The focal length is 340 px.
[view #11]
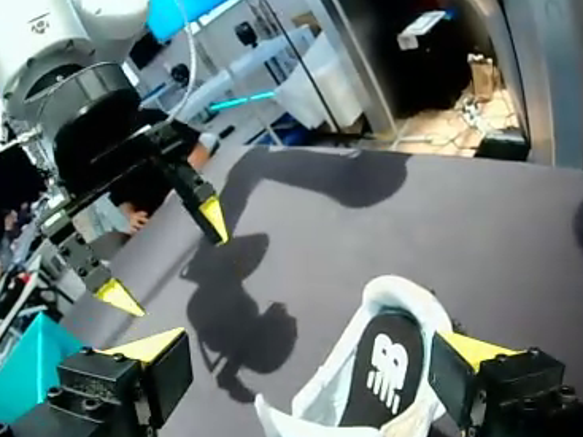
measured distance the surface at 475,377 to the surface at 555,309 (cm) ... 26.1
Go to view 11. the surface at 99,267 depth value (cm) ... 20.4
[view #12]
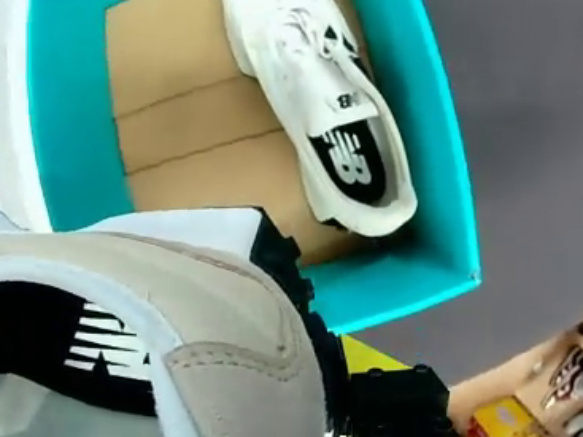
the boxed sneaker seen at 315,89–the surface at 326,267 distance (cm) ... 18.3
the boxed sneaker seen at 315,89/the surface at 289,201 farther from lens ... surface at 289,201
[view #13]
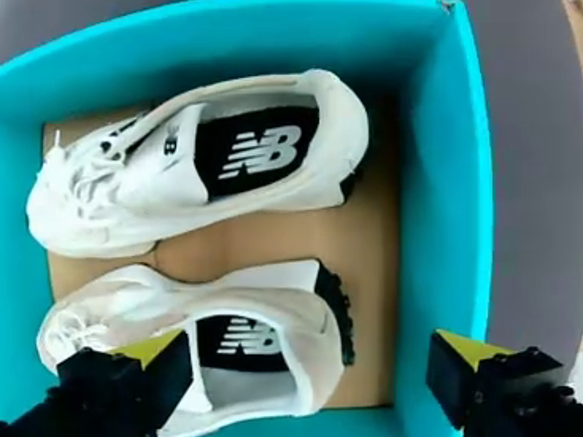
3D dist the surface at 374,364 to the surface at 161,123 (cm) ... 25.5
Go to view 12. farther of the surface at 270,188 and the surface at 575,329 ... surface at 575,329
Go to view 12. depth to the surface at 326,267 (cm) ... 34.0
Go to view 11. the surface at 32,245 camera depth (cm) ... 252.0
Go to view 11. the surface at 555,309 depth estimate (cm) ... 23.3
